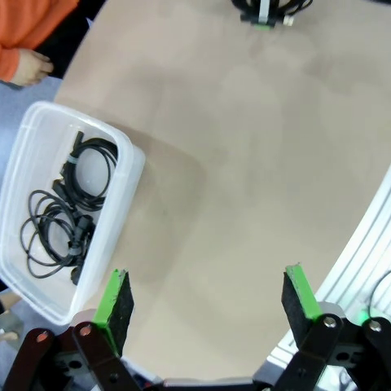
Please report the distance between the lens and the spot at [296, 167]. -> 16.9 in
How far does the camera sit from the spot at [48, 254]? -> 20.0 in
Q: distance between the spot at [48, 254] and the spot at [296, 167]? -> 18.4 in
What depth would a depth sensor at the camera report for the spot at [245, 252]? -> 18.0 in
